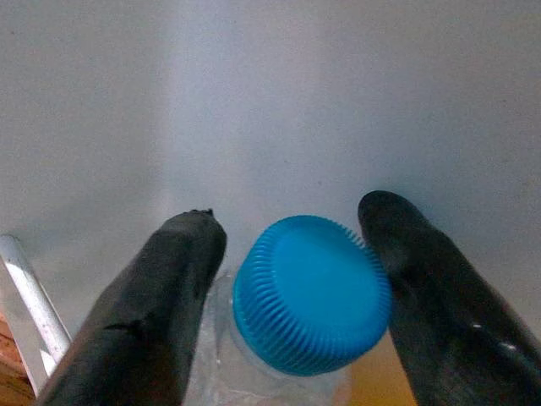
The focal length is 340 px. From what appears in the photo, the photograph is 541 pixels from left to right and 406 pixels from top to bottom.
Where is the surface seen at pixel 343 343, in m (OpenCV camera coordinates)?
(0.015, 0.030, 0.070)

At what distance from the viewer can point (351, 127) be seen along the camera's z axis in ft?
0.338

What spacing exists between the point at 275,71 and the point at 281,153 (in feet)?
0.088

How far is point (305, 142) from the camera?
11.2cm

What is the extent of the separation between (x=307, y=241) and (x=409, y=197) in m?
0.042

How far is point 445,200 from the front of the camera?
97 mm

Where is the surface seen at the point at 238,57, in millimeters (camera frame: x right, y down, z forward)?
(-10, -46, 111)

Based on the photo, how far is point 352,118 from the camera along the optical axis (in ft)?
0.334

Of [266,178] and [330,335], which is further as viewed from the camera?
[266,178]

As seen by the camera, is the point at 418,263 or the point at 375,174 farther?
the point at 375,174

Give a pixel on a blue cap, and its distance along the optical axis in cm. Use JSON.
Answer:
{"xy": [311, 292], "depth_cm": 7.2}

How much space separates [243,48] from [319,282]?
7.8cm

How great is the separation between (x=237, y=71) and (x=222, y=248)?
61 mm

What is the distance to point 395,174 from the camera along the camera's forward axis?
0.102 metres

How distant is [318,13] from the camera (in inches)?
3.70

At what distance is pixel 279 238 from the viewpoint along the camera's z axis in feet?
0.257

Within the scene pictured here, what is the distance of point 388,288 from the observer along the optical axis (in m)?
0.079

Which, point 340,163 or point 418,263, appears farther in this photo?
point 340,163
